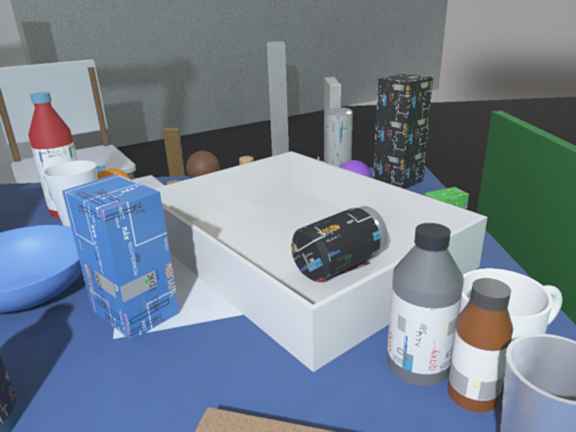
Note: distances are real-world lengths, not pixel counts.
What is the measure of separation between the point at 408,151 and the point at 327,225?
0.35 m

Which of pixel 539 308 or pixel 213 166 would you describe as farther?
pixel 213 166

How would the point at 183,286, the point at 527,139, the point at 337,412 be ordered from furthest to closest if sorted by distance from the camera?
the point at 527,139 > the point at 183,286 > the point at 337,412

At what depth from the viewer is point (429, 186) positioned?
2.960ft

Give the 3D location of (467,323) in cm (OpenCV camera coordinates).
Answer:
(15.0, 9.0, 38.9)

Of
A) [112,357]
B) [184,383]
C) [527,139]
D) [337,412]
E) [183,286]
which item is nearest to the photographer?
[337,412]

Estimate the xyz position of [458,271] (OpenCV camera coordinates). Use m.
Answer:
(0.152, 0.049, 0.413)

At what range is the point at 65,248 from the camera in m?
0.66

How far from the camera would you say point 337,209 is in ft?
2.66

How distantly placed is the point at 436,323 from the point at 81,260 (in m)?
0.39

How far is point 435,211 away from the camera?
2.144 ft

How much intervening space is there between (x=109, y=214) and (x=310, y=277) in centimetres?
26.1

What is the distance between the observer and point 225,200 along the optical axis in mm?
816

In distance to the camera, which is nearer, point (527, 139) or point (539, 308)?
point (539, 308)

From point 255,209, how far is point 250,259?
0.579 ft

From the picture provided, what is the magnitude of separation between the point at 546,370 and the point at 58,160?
2.479ft

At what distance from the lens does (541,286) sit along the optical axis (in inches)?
17.86

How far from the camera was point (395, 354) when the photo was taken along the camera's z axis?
448mm

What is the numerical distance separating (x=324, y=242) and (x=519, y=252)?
522 mm

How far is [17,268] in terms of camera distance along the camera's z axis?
0.65m

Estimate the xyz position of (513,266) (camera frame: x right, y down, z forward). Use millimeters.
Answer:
(305, 69, 630)

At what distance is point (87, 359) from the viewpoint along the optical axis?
49.1 cm
